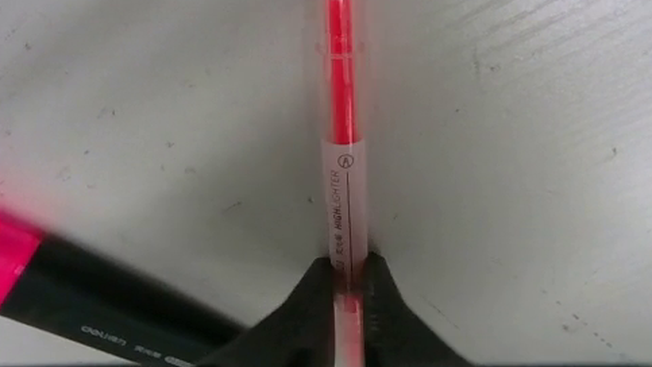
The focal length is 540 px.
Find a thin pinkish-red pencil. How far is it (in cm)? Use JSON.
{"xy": [343, 130], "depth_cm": 11.6}
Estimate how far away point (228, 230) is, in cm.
14.1
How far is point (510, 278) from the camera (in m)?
0.153
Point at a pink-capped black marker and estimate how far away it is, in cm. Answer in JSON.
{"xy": [18, 263], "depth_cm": 13.3}
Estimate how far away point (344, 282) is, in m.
0.128
